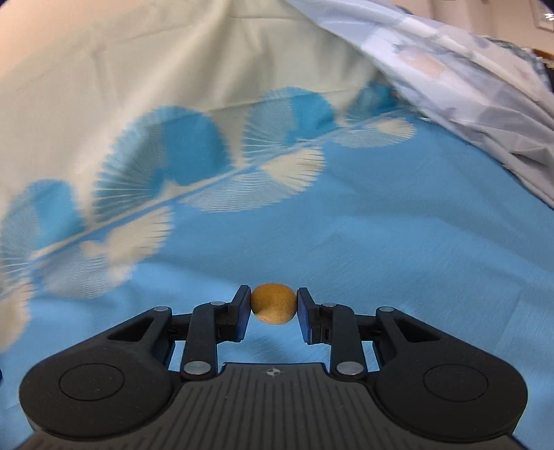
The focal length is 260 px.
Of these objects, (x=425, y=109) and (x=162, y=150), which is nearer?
(x=162, y=150)

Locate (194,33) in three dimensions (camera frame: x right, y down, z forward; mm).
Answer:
(-157, -385, 376)

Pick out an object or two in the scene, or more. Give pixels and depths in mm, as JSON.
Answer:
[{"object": "crumpled pale sheet", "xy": [467, 87], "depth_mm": 365}, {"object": "small yellow-brown round fruit", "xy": [274, 304], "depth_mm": 122}]

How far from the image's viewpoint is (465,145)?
1.319 ft

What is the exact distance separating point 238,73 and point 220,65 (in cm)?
4.1

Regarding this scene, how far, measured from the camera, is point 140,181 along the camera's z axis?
37.7 cm

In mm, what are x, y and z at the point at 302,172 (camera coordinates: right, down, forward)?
(45, -96, 412)

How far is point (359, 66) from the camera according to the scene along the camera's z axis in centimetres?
56.5

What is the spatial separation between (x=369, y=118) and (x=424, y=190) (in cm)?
38.0

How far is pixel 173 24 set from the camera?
14.09 inches

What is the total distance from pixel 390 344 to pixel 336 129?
22.45 inches

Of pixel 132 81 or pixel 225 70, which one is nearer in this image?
pixel 132 81

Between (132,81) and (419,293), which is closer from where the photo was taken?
(419,293)

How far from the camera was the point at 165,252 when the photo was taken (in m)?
0.318

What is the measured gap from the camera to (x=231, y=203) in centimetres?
38.5

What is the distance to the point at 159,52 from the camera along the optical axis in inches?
14.21

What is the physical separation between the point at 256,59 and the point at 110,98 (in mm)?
299

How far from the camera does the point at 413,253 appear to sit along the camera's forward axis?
0.744ft
